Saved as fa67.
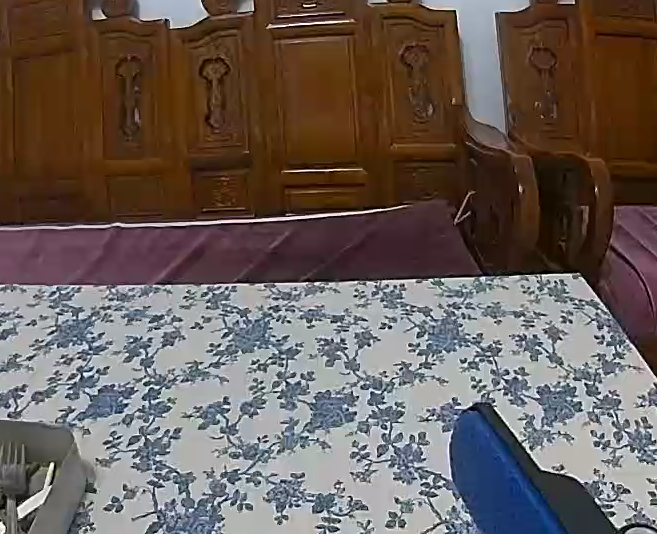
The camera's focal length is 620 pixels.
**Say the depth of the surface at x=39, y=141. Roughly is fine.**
1.5 meters

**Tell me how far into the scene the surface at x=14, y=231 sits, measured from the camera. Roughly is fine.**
1.4 meters

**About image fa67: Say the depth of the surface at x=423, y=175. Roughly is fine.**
1.4 meters

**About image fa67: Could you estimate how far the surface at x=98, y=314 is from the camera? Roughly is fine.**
0.8 meters

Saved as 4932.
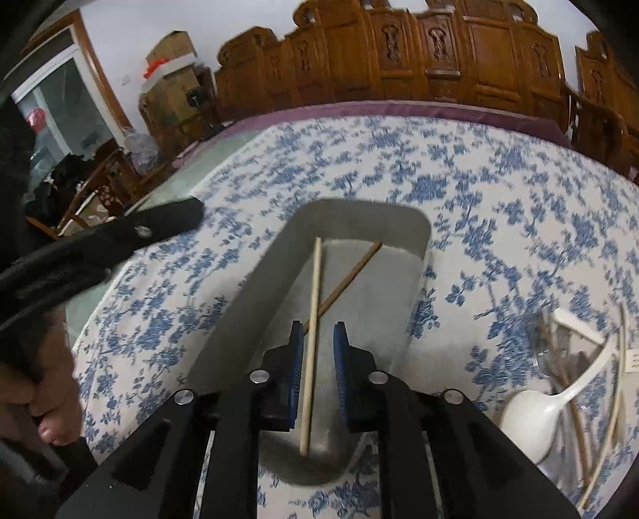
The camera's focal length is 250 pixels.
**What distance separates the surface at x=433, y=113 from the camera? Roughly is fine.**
0.7 meters

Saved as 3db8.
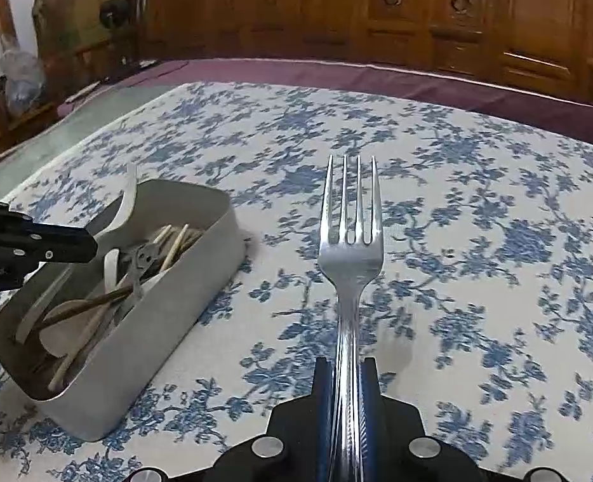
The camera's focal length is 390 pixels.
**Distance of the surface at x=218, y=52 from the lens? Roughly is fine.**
1.5 meters

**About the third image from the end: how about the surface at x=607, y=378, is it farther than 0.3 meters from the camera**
yes

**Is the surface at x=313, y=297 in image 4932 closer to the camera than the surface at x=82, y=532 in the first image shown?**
yes

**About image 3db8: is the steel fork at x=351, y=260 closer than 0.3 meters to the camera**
yes

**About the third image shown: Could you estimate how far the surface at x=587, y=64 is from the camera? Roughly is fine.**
0.8 meters

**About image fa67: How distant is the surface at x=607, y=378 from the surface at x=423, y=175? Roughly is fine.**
0.9 meters

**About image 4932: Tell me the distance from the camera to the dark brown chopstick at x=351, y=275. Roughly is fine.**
0.2 meters

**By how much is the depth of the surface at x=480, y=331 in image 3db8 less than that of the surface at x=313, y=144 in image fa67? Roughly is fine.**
1.2 meters

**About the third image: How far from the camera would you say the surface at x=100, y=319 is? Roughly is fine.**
0.3 meters

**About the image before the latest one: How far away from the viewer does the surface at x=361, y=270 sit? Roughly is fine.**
0.2 meters

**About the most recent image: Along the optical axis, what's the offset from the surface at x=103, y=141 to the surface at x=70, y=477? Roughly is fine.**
-0.4 meters

